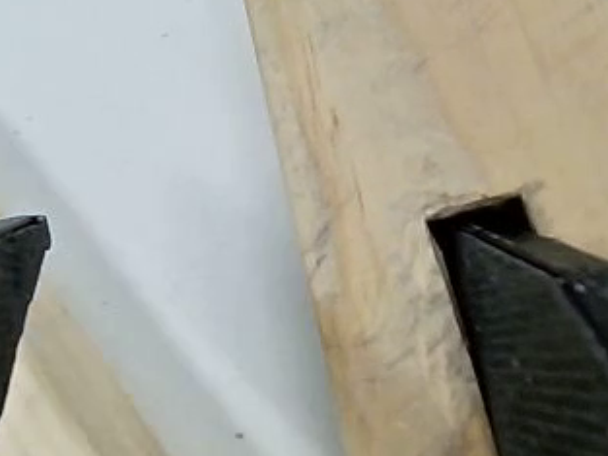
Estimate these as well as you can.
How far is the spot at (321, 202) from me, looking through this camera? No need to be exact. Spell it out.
Four inches.
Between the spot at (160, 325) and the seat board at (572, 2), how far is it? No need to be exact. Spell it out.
Four inches.
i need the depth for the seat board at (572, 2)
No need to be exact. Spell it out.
Four inches.
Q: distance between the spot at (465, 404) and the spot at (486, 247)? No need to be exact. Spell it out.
One inch.
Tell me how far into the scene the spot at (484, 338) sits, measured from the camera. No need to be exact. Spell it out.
Three inches.
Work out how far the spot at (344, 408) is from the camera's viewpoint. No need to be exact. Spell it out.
Four inches.
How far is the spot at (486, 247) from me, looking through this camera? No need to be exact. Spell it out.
Three inches.
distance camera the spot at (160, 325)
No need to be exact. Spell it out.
Five inches.
